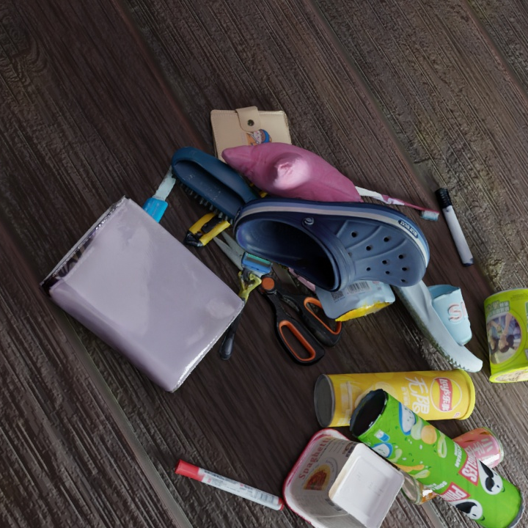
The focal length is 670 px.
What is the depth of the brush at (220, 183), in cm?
88.5
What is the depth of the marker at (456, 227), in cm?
105.5
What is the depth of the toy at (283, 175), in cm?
86.7
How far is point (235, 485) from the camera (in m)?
0.829
